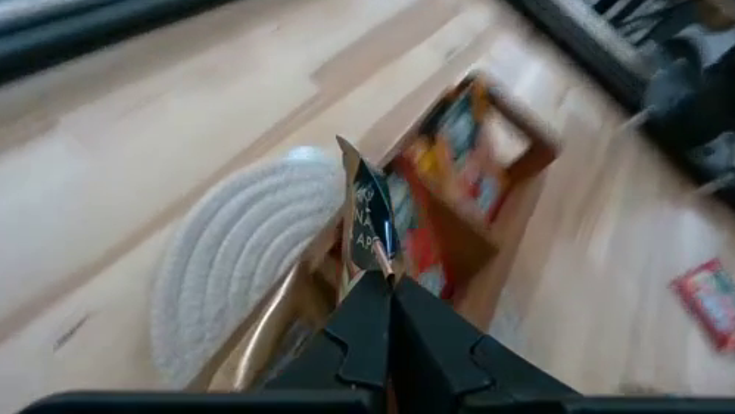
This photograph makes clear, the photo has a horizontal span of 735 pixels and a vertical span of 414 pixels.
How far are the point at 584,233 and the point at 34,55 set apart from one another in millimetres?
370

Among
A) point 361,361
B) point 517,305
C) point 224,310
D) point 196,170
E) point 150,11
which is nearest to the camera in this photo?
point 361,361

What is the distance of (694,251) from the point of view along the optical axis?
448 millimetres

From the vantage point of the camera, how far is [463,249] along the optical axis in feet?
0.777

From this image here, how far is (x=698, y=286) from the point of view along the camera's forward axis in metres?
0.409

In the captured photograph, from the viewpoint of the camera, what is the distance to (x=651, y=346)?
1.119 ft

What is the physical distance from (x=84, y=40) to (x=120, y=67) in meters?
0.020

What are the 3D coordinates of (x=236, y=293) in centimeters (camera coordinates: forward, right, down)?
(20.6, -5.7, 3.8)

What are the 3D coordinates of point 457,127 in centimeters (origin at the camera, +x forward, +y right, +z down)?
(24.5, 4.5, -4.0)

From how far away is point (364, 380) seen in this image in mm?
60

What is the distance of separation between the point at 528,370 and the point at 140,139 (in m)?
0.218

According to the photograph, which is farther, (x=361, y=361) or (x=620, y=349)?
(x=620, y=349)

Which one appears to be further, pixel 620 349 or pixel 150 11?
pixel 620 349

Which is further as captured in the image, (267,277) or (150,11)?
(150,11)

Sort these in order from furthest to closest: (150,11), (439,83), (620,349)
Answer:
(439,83)
(620,349)
(150,11)

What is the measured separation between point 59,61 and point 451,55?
301mm

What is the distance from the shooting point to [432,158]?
231mm

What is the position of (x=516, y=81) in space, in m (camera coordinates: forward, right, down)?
(0.451, 0.138, -0.117)

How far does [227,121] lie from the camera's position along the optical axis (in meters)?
0.260

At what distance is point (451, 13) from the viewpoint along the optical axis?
46.0 cm

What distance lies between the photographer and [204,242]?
0.210 metres

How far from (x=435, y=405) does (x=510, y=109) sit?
23.1 centimetres

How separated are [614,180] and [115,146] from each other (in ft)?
1.356
